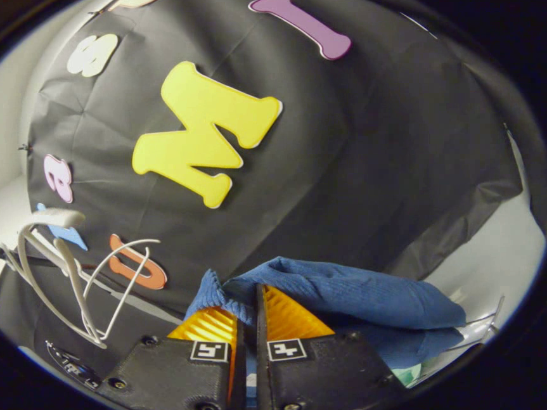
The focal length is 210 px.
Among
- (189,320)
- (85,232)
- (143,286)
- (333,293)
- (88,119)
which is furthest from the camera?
(143,286)

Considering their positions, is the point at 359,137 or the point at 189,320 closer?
the point at 189,320

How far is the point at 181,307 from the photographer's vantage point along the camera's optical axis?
0.731 metres

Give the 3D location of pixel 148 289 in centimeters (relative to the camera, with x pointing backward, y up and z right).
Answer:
(-68.1, -41.9, -52.7)

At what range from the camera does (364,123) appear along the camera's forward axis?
1.439 feet

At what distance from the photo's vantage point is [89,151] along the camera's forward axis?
40.0 centimetres

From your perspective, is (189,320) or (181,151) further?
(181,151)

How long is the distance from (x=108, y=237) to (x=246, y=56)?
30.74 inches

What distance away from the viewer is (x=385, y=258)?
69.8 cm

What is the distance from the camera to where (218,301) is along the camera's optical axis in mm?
105

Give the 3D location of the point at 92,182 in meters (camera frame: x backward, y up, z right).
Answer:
(-0.447, 0.082, -0.566)

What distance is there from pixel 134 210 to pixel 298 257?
53.6 cm

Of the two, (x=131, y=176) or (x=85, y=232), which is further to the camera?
(x=85, y=232)

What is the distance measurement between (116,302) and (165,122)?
0.903m

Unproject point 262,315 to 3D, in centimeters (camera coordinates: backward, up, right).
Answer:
(-9.5, -6.8, -0.4)

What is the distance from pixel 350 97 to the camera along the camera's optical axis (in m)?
0.401

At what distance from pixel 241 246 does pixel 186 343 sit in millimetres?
525

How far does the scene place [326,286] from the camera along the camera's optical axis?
14.0 centimetres

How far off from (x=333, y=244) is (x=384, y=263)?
0.312 meters

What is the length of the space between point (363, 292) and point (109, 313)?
1.006 meters

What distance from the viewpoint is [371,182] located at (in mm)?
522

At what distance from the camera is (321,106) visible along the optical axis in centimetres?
40.7

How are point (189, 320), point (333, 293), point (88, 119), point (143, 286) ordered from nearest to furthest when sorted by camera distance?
point (189, 320) < point (333, 293) < point (88, 119) < point (143, 286)
